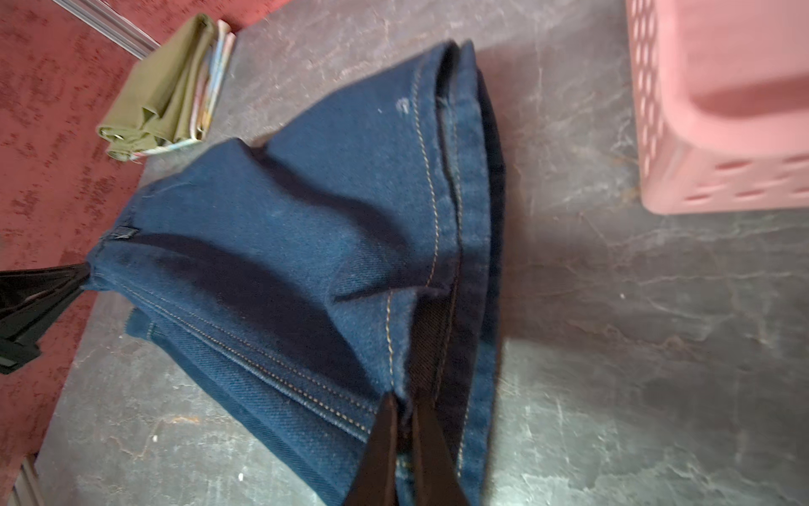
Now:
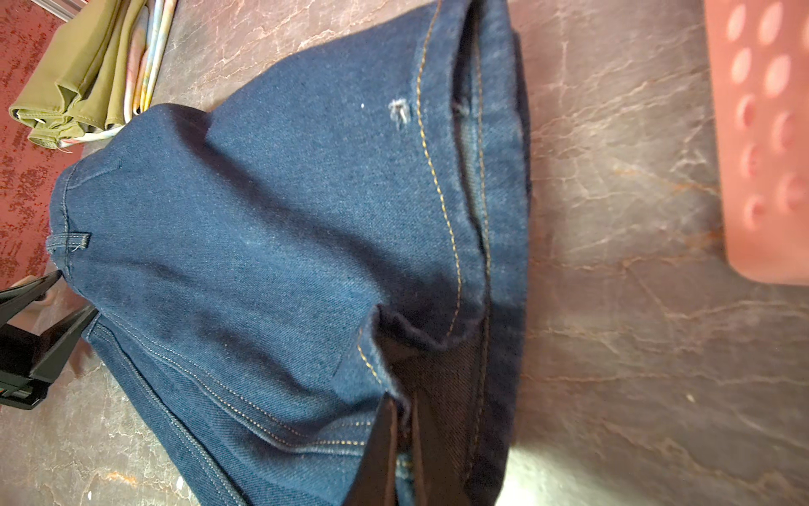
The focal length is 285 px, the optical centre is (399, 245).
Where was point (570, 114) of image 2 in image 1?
[544, 116]
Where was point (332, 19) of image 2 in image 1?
[367, 53]
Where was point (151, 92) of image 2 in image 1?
[212, 113]
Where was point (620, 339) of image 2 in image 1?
[577, 263]
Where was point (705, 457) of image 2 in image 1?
[630, 333]
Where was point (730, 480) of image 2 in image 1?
[646, 344]
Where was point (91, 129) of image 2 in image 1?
[162, 142]
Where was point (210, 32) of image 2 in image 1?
[265, 65]
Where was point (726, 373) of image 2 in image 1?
[644, 277]
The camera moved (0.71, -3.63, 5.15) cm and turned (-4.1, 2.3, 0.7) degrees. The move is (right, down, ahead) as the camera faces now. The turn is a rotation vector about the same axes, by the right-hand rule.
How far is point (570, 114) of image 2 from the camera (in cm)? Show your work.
In image 1: (544, 116)
Lens distortion: small
Corrected for the turn = (544, 116) rotated by (4.1, -2.3, -0.7) degrees = (533, 92)
Shift in x = 533 - 570 = -37 px
Pixels from centre = 533 - 399 = 134 px
Depth = (focal length · move right - pixels from centre · move ahead) / shift = (285 · 0.71 - 134 · 5.15) / (-37) = (202.35 - 690.1) / (-37) = -487.75 / (-37) = 13.2 cm
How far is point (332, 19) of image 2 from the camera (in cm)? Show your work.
In image 1: (367, 53)
Lens distortion: small, but non-square pixels can throw off triangulation
Estimated depth ≈ 22.5 cm
